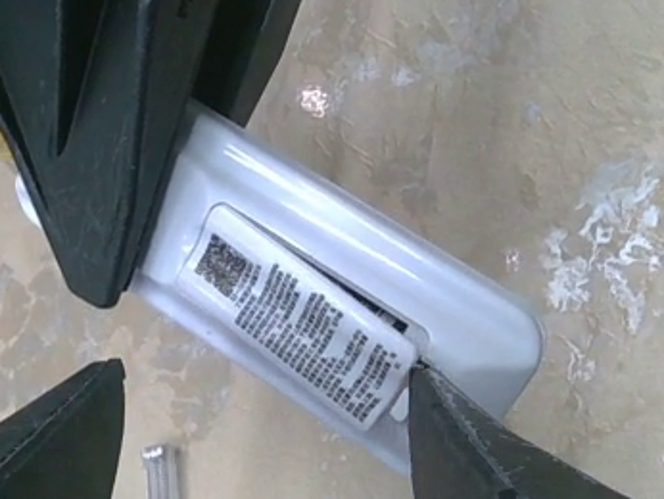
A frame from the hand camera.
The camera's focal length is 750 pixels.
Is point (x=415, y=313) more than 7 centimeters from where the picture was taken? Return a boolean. true
